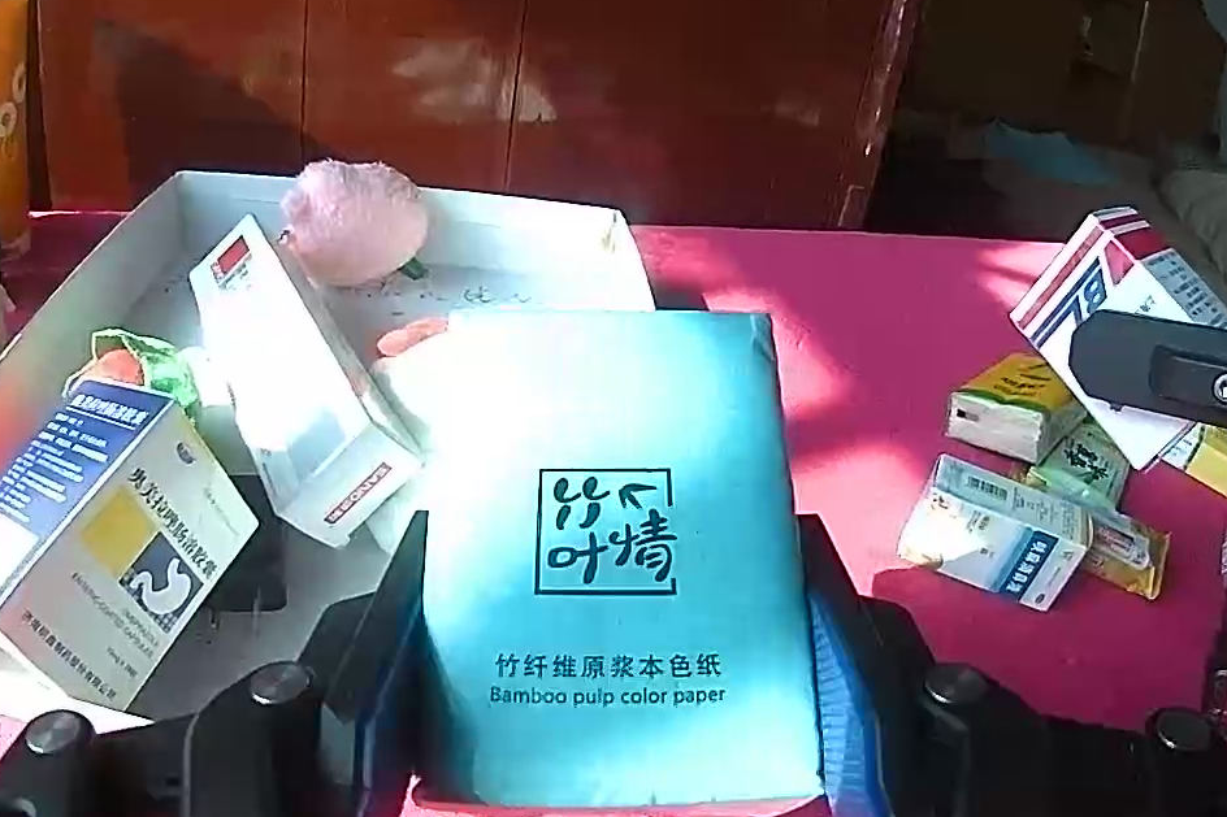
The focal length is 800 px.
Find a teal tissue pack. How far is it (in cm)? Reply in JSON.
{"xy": [614, 546], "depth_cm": 9.7}
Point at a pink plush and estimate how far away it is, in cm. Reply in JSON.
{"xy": [354, 221], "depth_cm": 36.1}
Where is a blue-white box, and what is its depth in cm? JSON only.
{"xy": [997, 533], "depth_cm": 26.3}
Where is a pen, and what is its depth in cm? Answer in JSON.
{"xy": [1226, 629], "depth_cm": 25.2}
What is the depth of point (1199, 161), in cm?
175.0
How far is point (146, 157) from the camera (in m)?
0.410
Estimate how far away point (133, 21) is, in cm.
36.7
